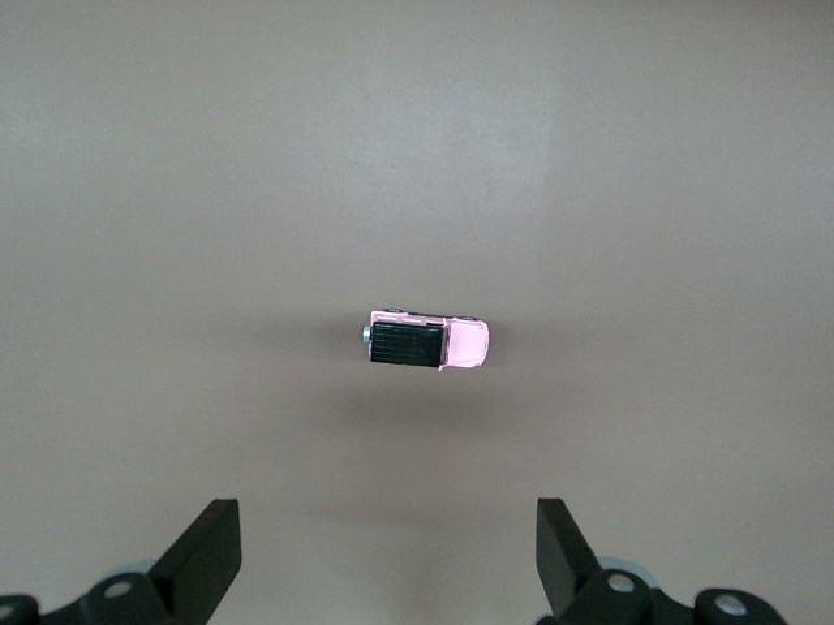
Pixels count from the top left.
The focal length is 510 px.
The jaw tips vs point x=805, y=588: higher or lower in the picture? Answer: higher
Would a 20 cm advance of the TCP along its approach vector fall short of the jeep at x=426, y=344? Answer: yep
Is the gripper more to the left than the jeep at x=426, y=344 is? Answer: yep
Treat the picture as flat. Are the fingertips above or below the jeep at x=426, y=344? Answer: below
